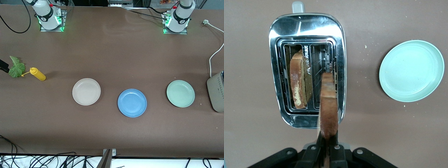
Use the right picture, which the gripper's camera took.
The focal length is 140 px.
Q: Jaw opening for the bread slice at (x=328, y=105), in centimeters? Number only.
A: 1.8
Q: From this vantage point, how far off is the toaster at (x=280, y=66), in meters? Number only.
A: 0.276
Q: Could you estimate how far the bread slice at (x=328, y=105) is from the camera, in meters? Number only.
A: 0.142
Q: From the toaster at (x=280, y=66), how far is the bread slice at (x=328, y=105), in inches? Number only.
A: 7.2
